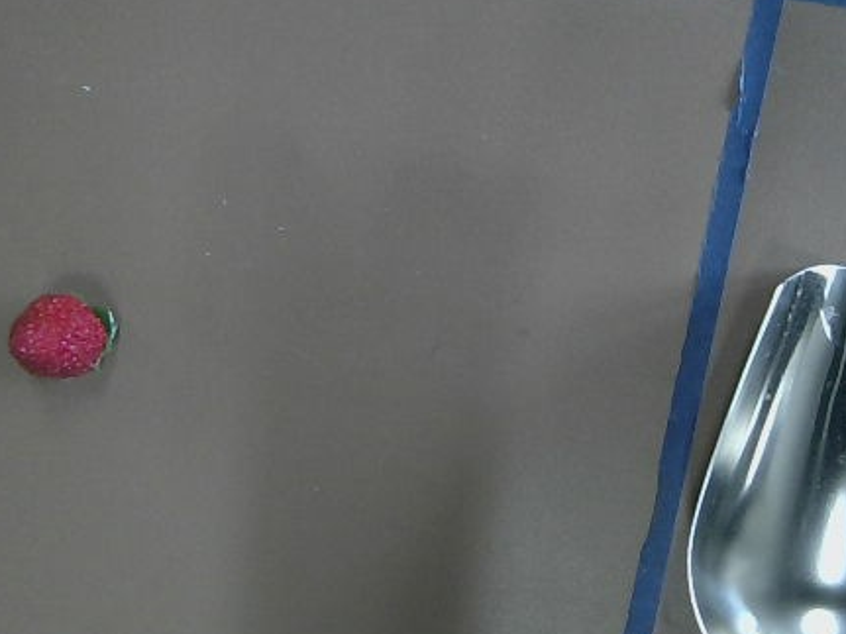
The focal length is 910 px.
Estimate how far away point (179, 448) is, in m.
0.342
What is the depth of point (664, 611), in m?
0.327
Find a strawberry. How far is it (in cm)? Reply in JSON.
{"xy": [61, 336], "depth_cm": 31.7}
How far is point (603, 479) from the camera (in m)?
0.328
